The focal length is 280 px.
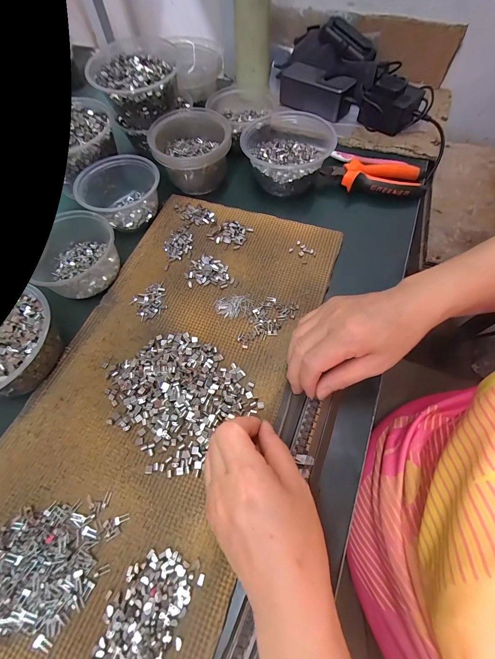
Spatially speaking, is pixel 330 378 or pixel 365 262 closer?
pixel 330 378

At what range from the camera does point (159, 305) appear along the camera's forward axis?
344mm

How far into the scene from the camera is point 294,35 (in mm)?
562

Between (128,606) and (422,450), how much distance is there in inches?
11.52

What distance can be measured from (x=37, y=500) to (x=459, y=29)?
0.87 m

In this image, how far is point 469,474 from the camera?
188 millimetres

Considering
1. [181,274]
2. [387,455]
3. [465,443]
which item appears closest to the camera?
[465,443]

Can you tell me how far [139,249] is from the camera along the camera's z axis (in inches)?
15.32

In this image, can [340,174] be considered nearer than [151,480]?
No

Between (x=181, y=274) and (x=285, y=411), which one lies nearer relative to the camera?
(x=285, y=411)

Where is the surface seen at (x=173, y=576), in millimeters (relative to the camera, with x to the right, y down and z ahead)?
(-59, 199, 224)

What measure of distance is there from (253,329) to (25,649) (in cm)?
31.9

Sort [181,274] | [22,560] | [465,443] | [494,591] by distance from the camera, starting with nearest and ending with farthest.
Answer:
[494,591], [465,443], [22,560], [181,274]

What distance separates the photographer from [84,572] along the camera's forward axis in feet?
0.75

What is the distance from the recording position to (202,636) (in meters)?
0.21

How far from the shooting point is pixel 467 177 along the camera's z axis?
460 mm

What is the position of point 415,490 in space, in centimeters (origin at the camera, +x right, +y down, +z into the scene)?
(15.5, 14.8, 25.7)

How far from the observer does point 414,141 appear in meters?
0.46

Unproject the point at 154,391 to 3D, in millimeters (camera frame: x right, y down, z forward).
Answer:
(-97, 64, 291)

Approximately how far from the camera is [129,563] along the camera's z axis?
0.23m

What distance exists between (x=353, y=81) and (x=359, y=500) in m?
0.64

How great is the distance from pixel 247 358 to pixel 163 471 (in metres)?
0.14

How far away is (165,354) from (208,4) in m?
0.73
